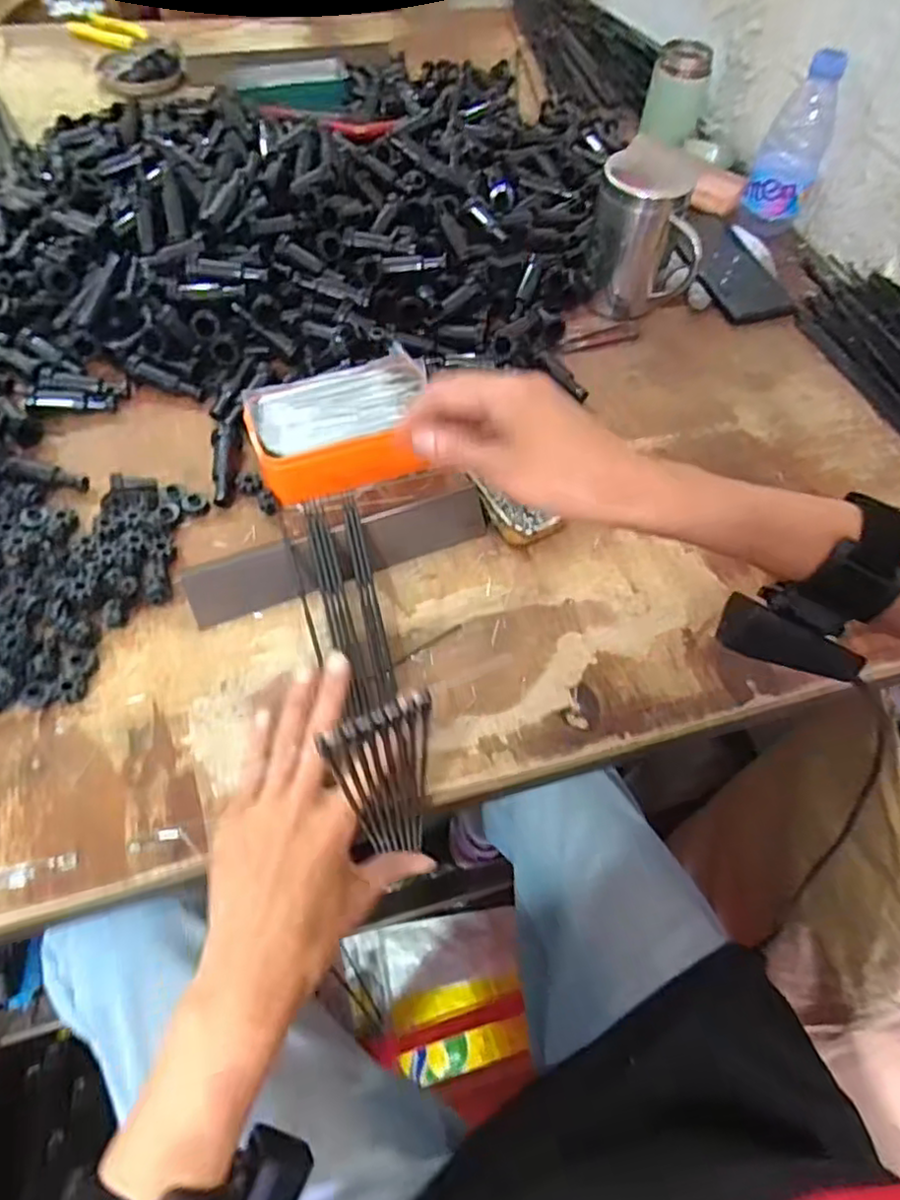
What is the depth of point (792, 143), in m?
0.672
